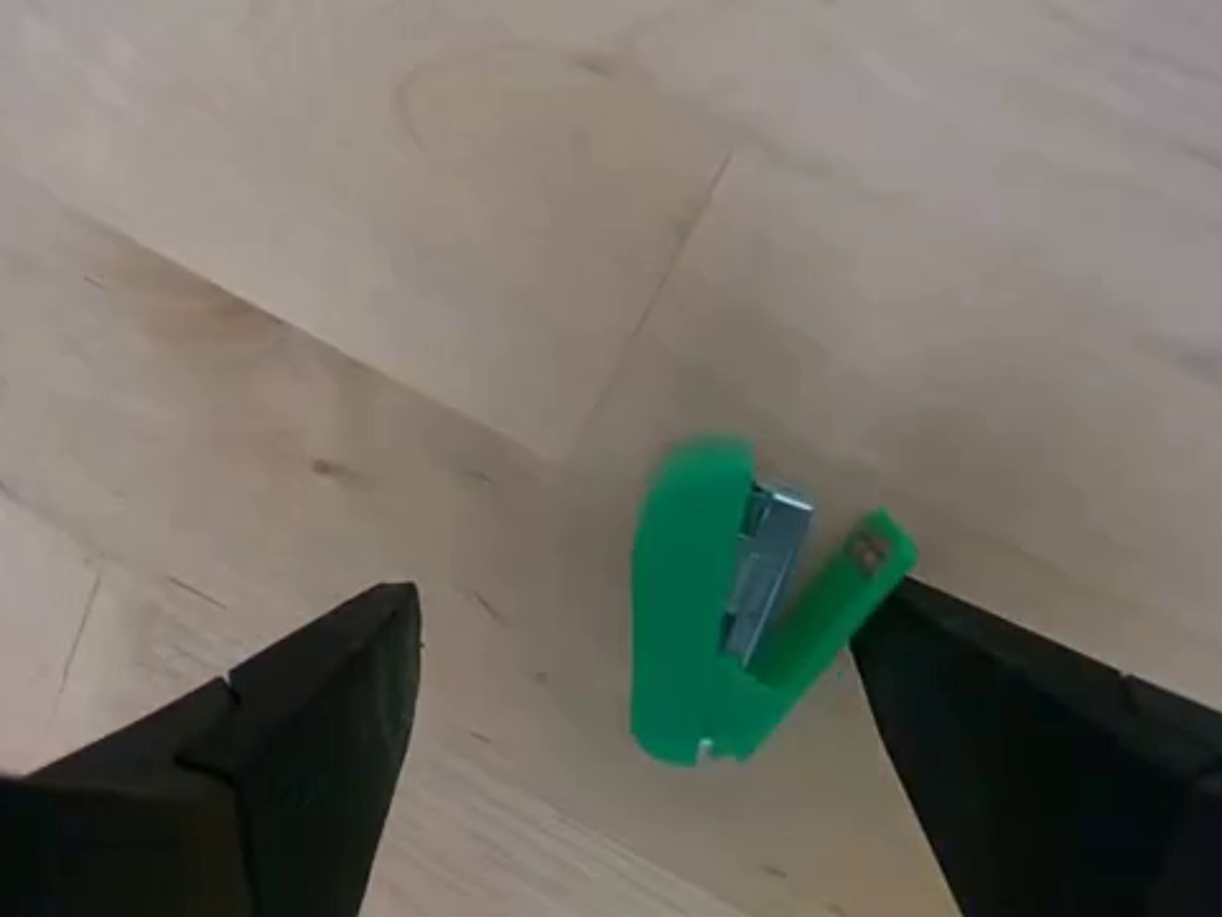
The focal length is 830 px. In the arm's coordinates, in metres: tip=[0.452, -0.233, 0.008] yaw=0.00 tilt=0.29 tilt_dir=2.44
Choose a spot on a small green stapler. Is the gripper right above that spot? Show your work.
Small green stapler: pixel (719, 625)
Where the gripper would land: (637, 607)
Error right in the image ≈ 0.011 m
Error up in the image ≈ 0.000 m
Image right, in the arm's axes = (cos(yaw), sin(yaw)) = (cos(0.00), sin(0.00)) = (1.000, 0.000)
Image up, in the arm's axes = (-sin(yaw), cos(yaw)) = (0.000, 1.000)
Move = error right · image right + error up · image up = 0.011 · (1.000, 0.000) + 0.000 · (0.000, 1.000) = (0.011, 0.000) m
Goal = tip + move = (0.452, -0.233) + (0.011, 0.000) = (0.463, -0.233) m
Distance to move = √(0.011² + 0.000²) = 0.011 m
Lined up (within 0.02 m)? 0.011 < 0.02, so yes
